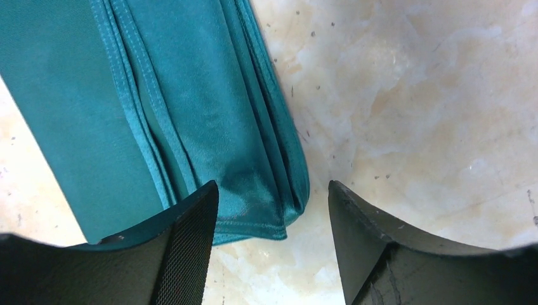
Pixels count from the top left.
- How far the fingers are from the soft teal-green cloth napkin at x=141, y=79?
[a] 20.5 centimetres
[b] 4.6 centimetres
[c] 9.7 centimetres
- c
